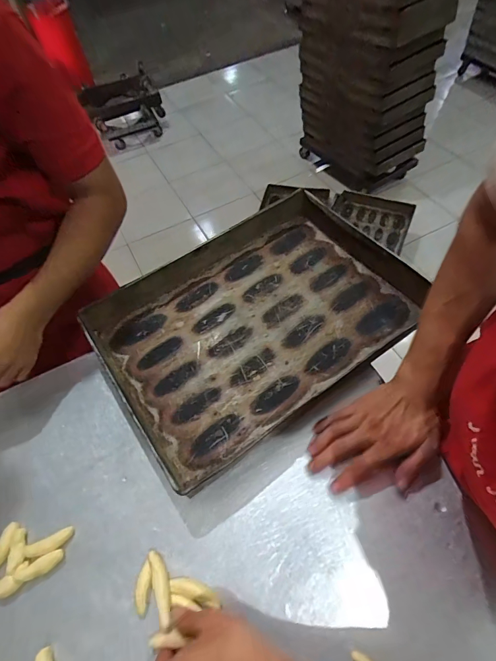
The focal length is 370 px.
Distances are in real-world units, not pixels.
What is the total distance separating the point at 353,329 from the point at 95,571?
519 millimetres

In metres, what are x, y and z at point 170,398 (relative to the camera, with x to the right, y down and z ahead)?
(-0.124, 0.109, 0.589)

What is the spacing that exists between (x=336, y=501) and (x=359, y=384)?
18.3 centimetres

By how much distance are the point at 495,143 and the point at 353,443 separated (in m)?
2.38

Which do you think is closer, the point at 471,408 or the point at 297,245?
the point at 471,408

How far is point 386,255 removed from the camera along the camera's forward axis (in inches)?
24.88

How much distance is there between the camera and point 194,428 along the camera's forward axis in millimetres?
561

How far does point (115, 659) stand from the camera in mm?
430

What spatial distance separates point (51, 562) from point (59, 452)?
0.14m

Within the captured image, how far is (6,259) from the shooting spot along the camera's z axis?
66.7 centimetres

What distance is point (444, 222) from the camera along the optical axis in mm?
1958

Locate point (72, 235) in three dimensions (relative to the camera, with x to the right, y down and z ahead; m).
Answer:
(-0.328, -0.179, 0.687)

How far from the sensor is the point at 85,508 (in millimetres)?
512

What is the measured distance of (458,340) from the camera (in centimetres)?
47.0

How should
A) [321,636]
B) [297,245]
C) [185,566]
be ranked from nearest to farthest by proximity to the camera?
[321,636]
[185,566]
[297,245]

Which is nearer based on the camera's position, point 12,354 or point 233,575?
point 233,575

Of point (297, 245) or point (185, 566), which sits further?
point (297, 245)

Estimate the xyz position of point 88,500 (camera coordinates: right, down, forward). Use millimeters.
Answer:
(-225, 240, 517)

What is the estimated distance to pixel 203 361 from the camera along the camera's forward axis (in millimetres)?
623

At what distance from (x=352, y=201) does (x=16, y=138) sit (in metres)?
1.73

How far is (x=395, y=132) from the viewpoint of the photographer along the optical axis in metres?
1.84

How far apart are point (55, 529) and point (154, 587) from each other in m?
0.16

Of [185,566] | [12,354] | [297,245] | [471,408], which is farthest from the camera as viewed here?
[297,245]
